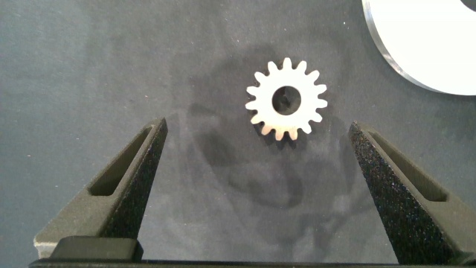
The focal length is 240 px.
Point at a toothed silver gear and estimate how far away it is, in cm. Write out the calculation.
Location: (288, 77)
Edges: (284, 59), (287, 131)
Size in pixels = sqrt((287 - 284)**2 + (131 - 59)**2) = 72 px
Physical size ~ 3.8 cm
Depth = focal length * physical size / size in pixels = 240 * 3.8 / 72 = 12.7 cm
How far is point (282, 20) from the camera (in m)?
0.137
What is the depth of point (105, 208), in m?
0.072
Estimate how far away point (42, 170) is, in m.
0.152
